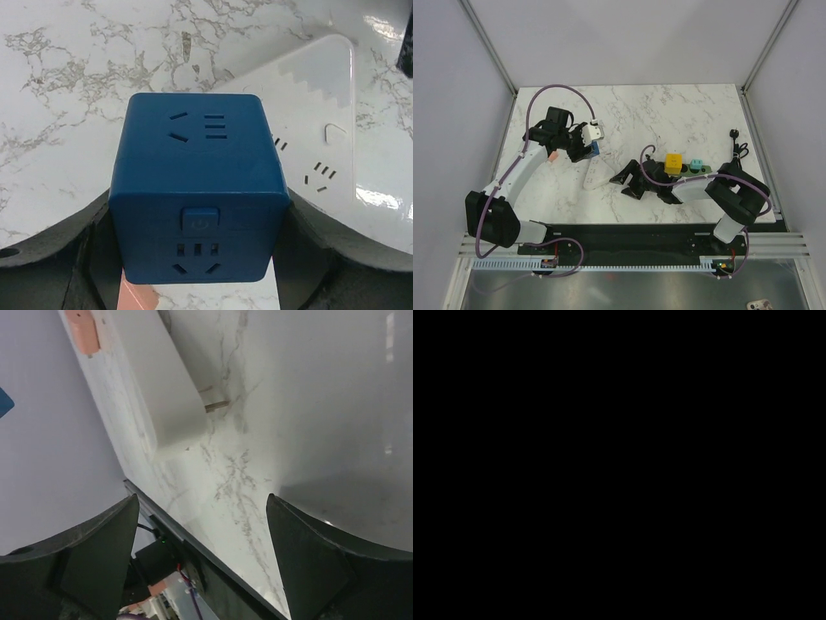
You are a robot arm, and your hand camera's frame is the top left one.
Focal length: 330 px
> the cube seen at (198, 163), width
Report lengths in cm.
~5.7 cm.
> i need the depth for the cube seen at (198, 163)
Report lengths in cm.
~11.4 cm.
